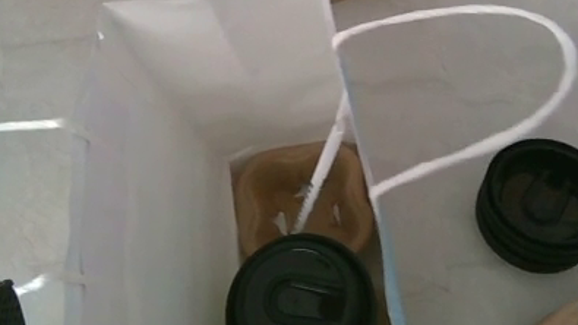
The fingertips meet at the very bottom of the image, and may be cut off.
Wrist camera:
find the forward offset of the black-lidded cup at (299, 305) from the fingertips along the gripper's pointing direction 0.172 m
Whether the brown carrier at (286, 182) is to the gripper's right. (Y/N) N
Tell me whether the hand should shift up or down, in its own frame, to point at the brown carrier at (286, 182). down
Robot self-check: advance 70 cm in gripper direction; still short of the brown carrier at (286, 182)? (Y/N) N
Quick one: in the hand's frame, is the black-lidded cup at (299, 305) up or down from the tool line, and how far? 0.179 m down
